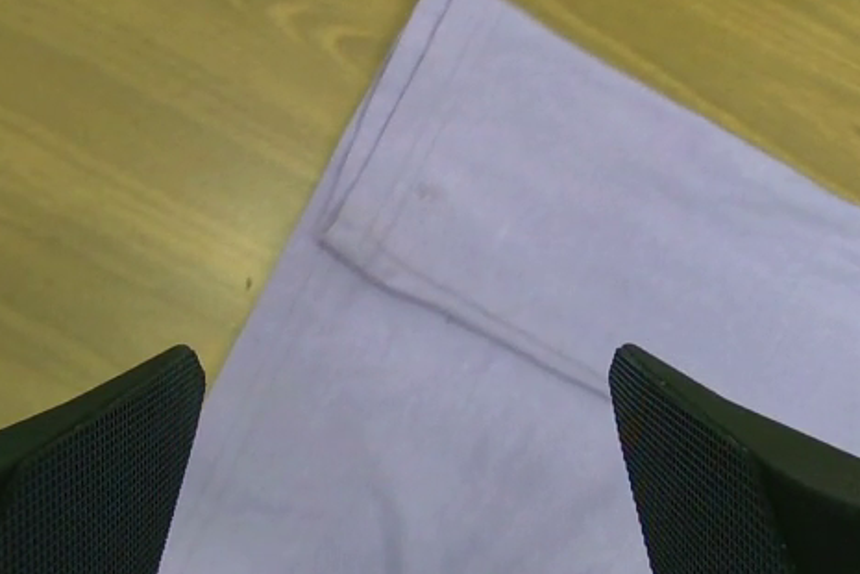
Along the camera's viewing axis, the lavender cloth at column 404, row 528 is 11 inches out.
